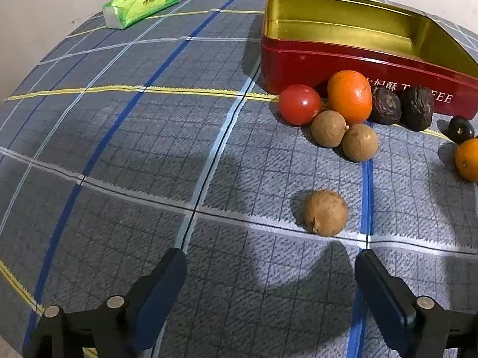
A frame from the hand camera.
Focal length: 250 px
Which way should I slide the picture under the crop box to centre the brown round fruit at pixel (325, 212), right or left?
left
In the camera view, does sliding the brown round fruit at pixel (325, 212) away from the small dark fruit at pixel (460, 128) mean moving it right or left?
left
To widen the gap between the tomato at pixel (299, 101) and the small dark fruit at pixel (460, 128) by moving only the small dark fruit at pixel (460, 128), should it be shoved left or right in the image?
right
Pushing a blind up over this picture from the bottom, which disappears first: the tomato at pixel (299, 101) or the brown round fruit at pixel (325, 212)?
the brown round fruit
